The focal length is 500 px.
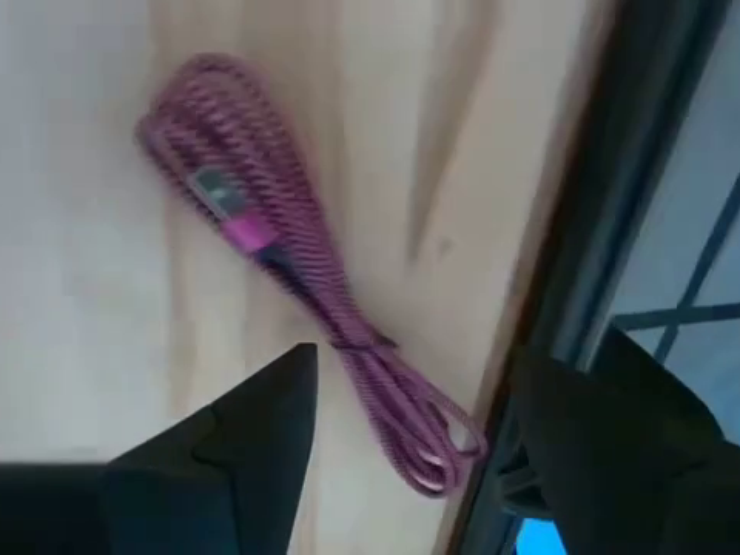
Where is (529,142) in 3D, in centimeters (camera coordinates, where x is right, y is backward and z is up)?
(4.7, -14.6, 3.9)

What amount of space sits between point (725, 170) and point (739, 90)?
23.3 cm

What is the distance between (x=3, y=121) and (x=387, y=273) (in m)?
0.100

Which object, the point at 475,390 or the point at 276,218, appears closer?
the point at 276,218

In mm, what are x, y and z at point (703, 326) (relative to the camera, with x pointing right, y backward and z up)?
(1212, -1811, -177)

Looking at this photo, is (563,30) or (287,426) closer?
(287,426)

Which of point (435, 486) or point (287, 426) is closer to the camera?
point (287, 426)

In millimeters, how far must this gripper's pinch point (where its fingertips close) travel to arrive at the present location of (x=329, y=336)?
47

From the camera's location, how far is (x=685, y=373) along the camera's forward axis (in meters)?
1.929

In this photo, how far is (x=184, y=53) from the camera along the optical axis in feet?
0.353

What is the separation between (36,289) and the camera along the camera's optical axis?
121mm

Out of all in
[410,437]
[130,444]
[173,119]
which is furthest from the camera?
[410,437]

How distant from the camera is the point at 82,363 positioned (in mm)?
135

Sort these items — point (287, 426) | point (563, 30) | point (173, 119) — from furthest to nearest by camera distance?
point (563, 30) > point (173, 119) > point (287, 426)

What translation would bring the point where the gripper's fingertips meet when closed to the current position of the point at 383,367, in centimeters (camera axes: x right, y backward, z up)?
(-0.6, -4.8, -0.9)

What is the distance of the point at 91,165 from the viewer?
0.112 metres

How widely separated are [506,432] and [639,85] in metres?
0.130

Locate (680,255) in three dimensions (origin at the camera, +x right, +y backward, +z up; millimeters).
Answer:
(979, -1574, 70)

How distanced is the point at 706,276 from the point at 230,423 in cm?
197.3

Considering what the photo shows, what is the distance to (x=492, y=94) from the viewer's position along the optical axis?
135mm

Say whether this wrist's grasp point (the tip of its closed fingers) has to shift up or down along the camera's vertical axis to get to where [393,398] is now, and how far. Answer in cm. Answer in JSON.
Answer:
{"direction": "down", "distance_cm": 2.1}

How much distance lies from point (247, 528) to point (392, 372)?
9.8cm

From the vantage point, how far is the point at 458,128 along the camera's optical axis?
0.137 meters

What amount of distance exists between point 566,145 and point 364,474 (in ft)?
0.457

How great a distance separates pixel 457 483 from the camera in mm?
190

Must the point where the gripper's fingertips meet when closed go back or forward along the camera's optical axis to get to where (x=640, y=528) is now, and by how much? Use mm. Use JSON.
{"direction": "back", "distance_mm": 45}

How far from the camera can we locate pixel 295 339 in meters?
0.154
